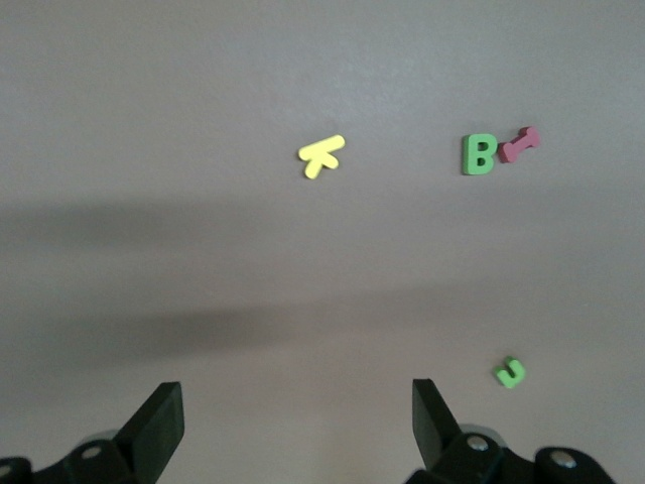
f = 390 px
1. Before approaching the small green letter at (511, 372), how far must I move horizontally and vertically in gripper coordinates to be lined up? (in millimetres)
188 mm right and 84 mm down
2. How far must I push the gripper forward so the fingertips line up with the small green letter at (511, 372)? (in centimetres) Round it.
~19 cm
